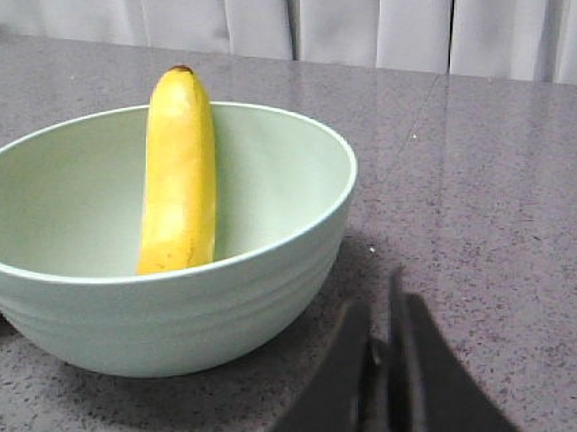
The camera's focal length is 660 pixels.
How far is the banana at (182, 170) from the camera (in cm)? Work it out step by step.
Physical size ≈ 3.9 cm
Endpoints: (146, 168), (215, 173)
Apparent size = √((215 - 146)² + (173 - 168)²) = 69 px
Depth = focal length × physical size / apparent size = 660 × 3.9 / 69 = 37.3 cm
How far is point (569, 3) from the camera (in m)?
0.740
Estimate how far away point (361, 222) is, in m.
0.489
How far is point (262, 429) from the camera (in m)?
0.315
